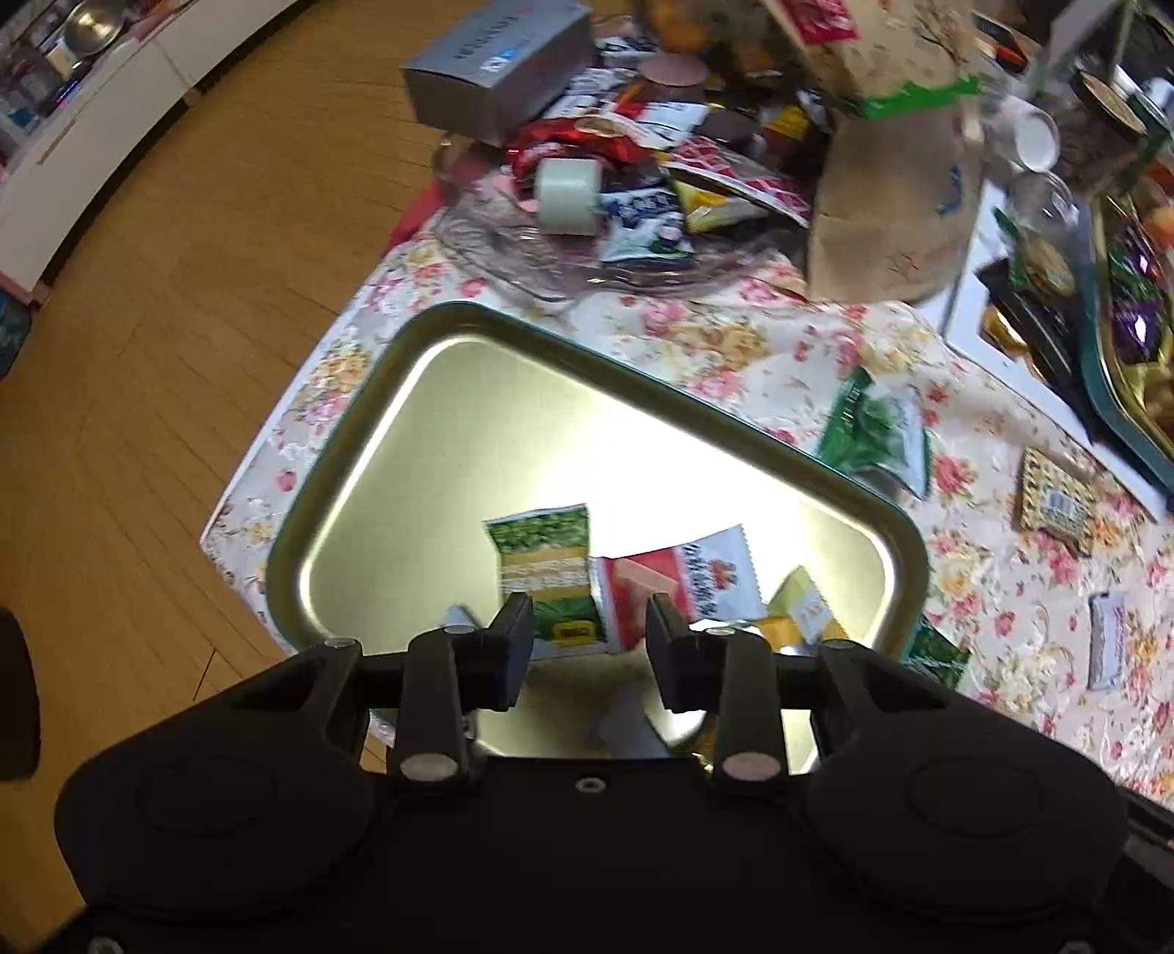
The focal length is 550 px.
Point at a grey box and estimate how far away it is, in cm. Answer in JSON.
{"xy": [486, 78], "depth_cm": 25.3}
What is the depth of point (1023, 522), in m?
0.236
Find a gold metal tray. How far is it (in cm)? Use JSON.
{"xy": [478, 415], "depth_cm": 28.3}
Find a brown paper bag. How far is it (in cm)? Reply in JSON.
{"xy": [899, 187], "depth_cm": 22.3}
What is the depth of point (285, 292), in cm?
71.1
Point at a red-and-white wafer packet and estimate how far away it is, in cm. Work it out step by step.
Pixel: (706, 577)
Opposite edges: (602, 606), (753, 571)
Size in pixels = √((753 − 602)² + (606 − 571)²) = 155 px
Real size ≈ 7.3 cm
Distance from the camera = focal length × real size / size in pixels = 550 × 7.3 / 155 = 25.9 cm
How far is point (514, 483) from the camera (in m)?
0.273
